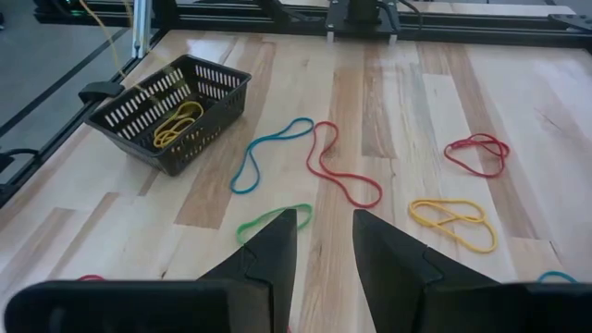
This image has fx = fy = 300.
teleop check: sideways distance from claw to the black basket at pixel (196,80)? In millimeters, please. 148 millimeters to the left or so.
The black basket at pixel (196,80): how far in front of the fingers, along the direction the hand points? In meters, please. Looks like 0.324 meters.
